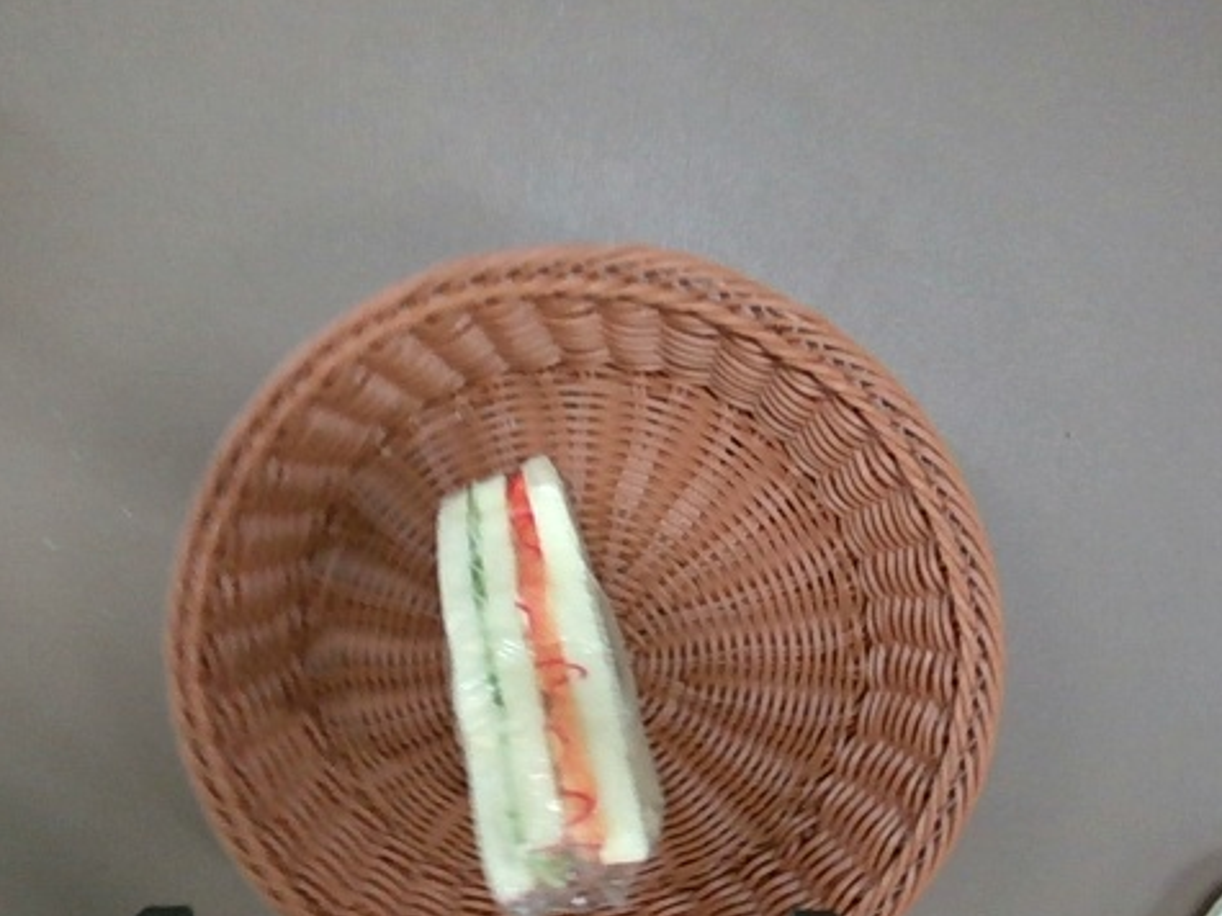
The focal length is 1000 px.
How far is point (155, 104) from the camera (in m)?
0.370
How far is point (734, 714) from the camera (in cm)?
39.1
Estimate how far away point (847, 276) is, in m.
0.370
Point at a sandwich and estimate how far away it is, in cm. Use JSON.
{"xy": [544, 693], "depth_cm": 30.6}
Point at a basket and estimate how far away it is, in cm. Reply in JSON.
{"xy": [773, 644], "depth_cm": 38.5}
